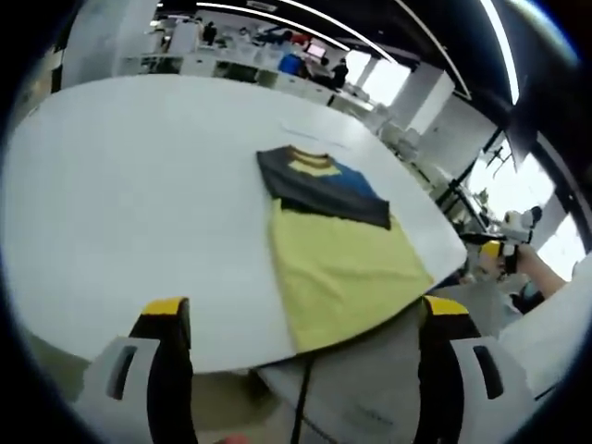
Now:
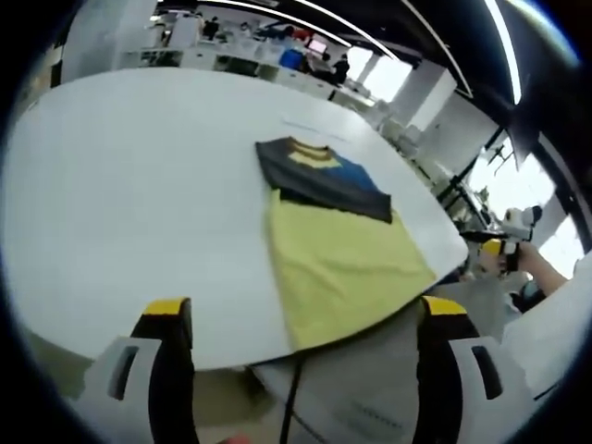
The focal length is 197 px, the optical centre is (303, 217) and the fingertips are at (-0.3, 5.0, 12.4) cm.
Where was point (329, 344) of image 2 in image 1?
[329, 347]
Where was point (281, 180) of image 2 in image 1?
[282, 190]
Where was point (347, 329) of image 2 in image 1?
[346, 333]
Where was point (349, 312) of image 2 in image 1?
[349, 316]
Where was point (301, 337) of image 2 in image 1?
[303, 341]
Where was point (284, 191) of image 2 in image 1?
[285, 200]
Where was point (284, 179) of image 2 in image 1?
[285, 189]
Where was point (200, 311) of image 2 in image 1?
[198, 313]
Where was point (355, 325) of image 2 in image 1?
[354, 328]
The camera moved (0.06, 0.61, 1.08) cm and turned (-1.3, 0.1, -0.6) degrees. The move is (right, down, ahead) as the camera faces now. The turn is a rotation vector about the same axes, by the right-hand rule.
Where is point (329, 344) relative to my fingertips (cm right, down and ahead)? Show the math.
Same point in image 1: (329, 347)
Lens distortion: too large to triangulate
Depth ~ 21.0 cm
Right of the camera ~ 3.3 cm
Down from the camera ~ 16.1 cm
Offset = (right, down, depth) - fingertips = (3.3, 16.1, 21.0) - (-0.3, 5.0, 12.4) = (3.6, 11.1, 8.6) cm
Between the fingers? no
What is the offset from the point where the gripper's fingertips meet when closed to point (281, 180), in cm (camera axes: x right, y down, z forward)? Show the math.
Same point in image 1: (282, 190)
Lens distortion: small
With the camera's turn undone = (282, 190) rotated by (1.3, -0.1, 0.6) degrees = (282, 185)
Shift in y = 185 - 180 = 5 px, too small to triangulate
Depth ~ 33.3 cm
Right of the camera = (x - centre x) * depth / focal length = (281 - 303) * 33.3 / 197 = -3.7 cm
Down from the camera = (y - centre y) * depth / focal length = (180 - 217) * 33.3 / 197 = -6.3 cm
Offset = (right, down, depth) - fingertips = (-3.7, -6.3, 33.3) - (-0.3, 5.0, 12.4) = (-3.4, -11.3, 20.9) cm
Between the fingers? no
